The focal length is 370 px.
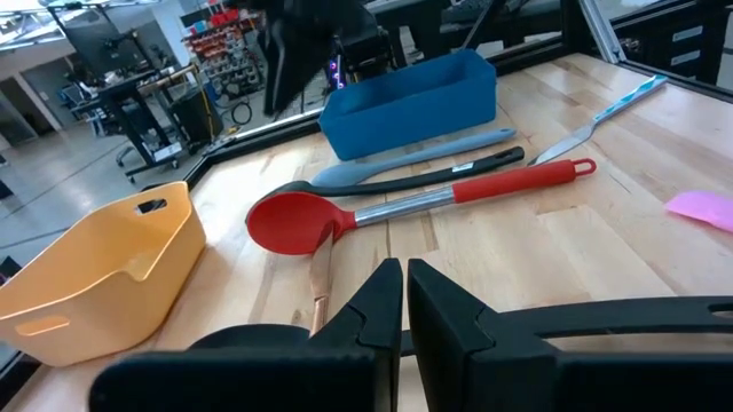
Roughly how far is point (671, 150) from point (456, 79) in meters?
0.38

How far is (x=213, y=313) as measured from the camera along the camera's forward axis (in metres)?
0.35

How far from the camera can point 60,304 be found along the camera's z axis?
28.7 cm

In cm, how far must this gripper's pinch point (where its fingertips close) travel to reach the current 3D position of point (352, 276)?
22.7

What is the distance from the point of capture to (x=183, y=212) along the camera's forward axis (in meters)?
0.46

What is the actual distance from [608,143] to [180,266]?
46.8 cm

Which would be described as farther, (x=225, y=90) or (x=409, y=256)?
(x=225, y=90)

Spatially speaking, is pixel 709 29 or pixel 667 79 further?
pixel 709 29

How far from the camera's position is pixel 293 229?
0.38 m

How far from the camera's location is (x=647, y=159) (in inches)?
13.32

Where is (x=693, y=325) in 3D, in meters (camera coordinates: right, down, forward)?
(0.167, 0.060, 0.190)

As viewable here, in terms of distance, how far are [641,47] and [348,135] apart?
1.815ft

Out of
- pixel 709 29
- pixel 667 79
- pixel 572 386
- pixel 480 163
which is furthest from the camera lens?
pixel 709 29

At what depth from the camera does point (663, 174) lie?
31.5 cm

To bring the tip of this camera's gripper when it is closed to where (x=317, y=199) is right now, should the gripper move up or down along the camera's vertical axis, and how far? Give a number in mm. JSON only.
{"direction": "up", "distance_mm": 29}

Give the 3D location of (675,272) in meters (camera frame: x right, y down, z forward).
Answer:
(0.194, 0.041, 0.234)

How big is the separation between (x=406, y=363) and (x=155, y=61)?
454.9cm

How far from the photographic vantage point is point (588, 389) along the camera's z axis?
0.117 feet

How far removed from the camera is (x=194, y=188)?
26.49 inches

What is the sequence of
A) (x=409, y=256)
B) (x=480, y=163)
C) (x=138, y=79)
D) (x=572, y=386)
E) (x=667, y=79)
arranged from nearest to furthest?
(x=572, y=386) < (x=409, y=256) < (x=480, y=163) < (x=667, y=79) < (x=138, y=79)

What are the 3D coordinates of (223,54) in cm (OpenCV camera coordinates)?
(-187.7, -199.1, 474.1)

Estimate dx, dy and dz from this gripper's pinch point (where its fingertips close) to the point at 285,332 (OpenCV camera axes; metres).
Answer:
(-0.072, 0.072, 0.162)

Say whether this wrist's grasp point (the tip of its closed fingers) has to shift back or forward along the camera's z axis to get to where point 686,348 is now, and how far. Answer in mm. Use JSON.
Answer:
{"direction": "forward", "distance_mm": 85}

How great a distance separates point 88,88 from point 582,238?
179.46 inches

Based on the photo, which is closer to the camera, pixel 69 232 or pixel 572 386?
pixel 572 386

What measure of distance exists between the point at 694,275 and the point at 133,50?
4.62 m

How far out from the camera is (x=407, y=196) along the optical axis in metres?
0.42
